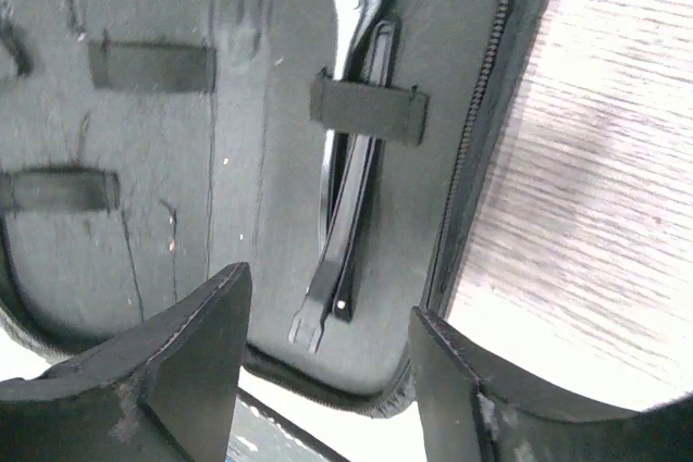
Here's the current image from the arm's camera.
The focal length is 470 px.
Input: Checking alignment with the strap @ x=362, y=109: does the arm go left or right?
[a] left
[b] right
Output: [b] right
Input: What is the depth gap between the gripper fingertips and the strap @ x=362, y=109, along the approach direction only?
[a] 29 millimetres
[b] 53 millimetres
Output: [b] 53 millimetres
